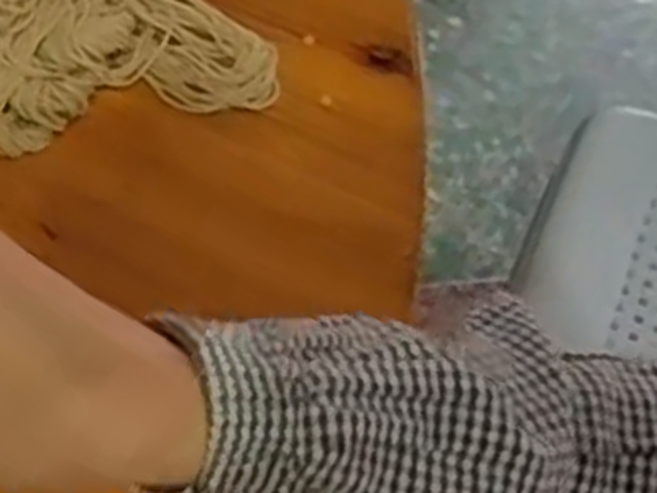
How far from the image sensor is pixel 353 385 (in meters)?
0.321

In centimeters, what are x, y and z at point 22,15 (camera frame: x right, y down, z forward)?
(-13.5, -10.3, 49.8)

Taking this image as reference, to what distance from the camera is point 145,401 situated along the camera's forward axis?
0.927 feet

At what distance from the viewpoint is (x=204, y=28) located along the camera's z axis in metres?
0.543

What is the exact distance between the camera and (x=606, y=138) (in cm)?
98.9

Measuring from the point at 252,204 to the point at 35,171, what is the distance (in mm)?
98

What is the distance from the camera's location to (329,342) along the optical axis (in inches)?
13.19

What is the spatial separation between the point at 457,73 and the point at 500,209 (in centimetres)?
20.2

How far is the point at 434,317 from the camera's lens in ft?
4.460

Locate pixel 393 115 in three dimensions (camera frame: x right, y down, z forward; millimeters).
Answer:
(27, -59, 541)

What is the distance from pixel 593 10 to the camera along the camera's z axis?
162.8 cm

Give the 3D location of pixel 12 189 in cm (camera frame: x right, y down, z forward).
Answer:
(-14.1, -2.6, 50.1)

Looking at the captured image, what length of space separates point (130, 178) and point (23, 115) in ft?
0.182

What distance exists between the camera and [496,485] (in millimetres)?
335

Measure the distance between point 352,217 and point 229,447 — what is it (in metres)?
0.225

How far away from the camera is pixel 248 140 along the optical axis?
20.64 inches

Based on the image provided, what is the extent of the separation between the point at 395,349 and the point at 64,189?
224mm
